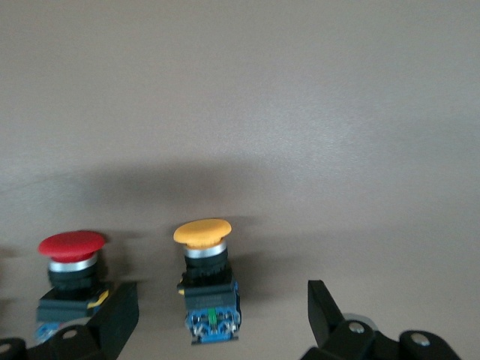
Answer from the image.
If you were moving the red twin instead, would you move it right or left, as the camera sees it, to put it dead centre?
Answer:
right
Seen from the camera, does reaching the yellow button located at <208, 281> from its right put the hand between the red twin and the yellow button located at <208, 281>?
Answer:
no
